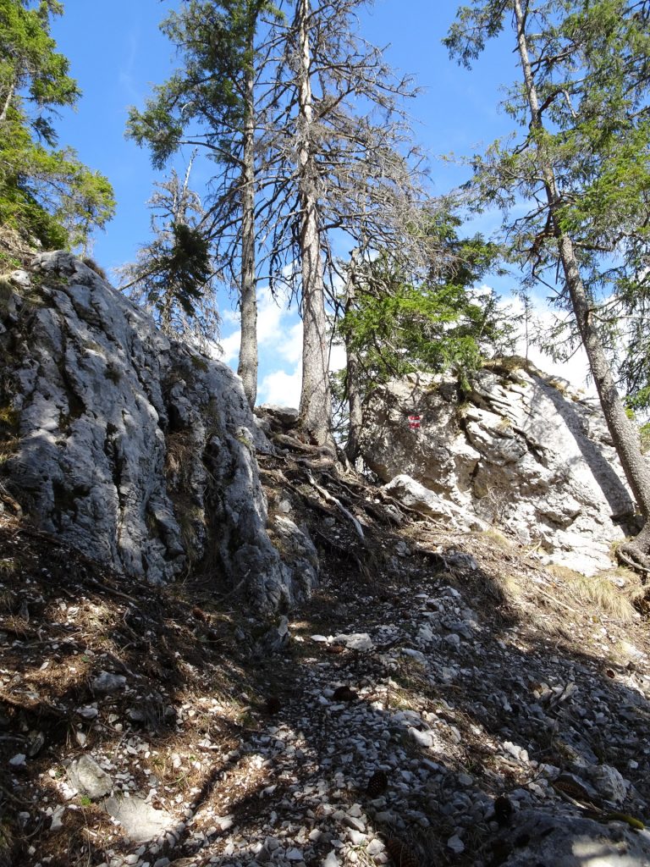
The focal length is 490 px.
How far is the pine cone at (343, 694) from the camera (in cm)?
387.6
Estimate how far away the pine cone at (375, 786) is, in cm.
285.2
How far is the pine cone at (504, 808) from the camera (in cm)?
268.9
